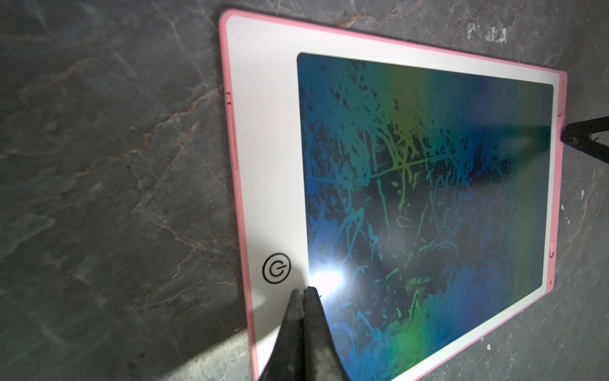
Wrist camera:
What's the grasp width for the round button at x=277, y=269? Reply in plain English.

The round button at x=277, y=269: about 12mm.

please estimate depth for the round button at x=277, y=269
Reply in plain English.

Estimated at 91mm.

